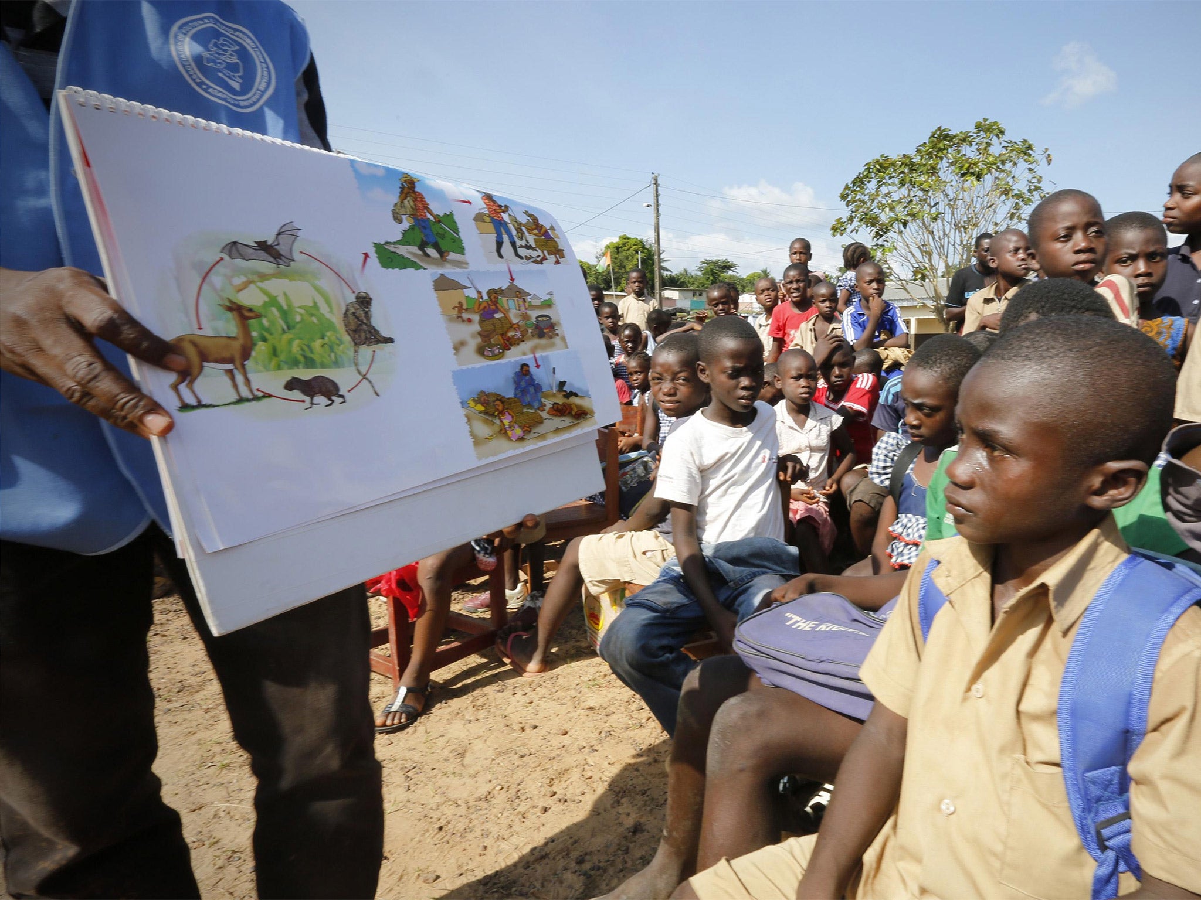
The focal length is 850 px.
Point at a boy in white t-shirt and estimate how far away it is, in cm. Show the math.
Pixel: (711, 517)
Edge pixels: (661, 722), (755, 330)
Apparent size = √((755 − 661)² + (722 − 330)²) = 403 px
Actual size ≈ 88.7 cm
Distance = focal length × actual size / apparent size = 850 × 88.7 / 403 = 187.1 cm
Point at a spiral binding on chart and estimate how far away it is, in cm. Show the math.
Pixel: (170, 116)
Edge pixels: (65, 90), (339, 155)
Apparent size = √((339 − 65)² + (155 − 90)²) = 282 px
Actual size ≈ 25.8 cm
Distance = focal length × actual size / apparent size = 850 × 25.8 / 282 = 77.8 cm
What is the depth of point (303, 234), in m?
0.931
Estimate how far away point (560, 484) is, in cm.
116.8
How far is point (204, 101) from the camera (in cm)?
90.8
